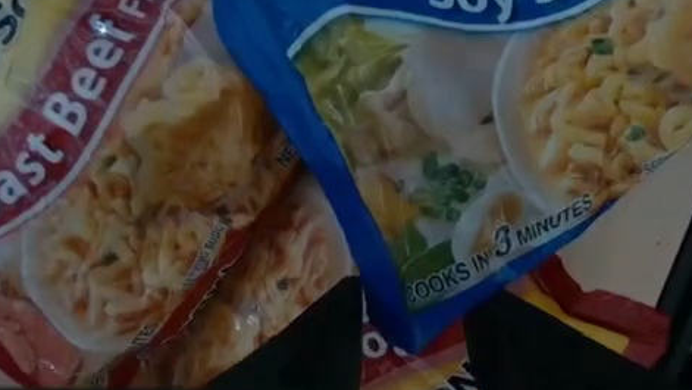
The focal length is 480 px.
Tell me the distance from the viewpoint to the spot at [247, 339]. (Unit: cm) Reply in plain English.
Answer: The depth of the spot at [247, 339] is 14 centimeters.
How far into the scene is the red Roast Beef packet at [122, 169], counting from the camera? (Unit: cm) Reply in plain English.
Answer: The red Roast Beef packet at [122, 169] lies at roughly 11 centimeters from the camera.
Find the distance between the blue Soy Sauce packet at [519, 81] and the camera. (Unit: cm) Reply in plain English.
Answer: The photo places the blue Soy Sauce packet at [519, 81] at a depth of 9 centimeters.
